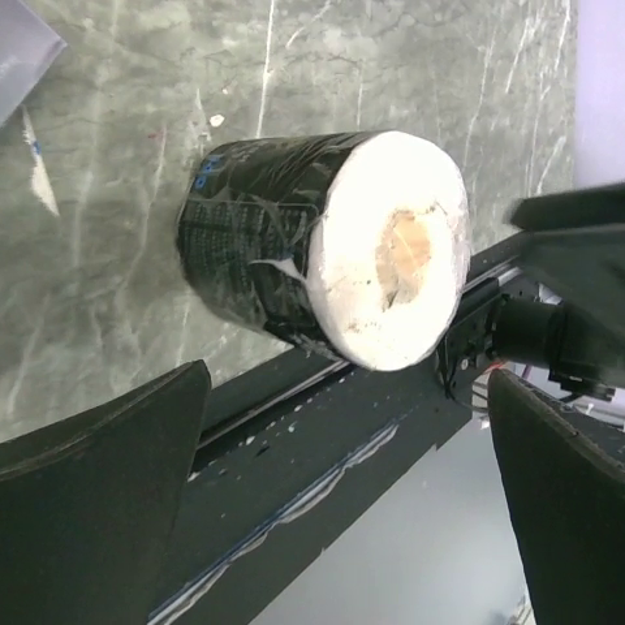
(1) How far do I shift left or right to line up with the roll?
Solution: 9 millimeters left.
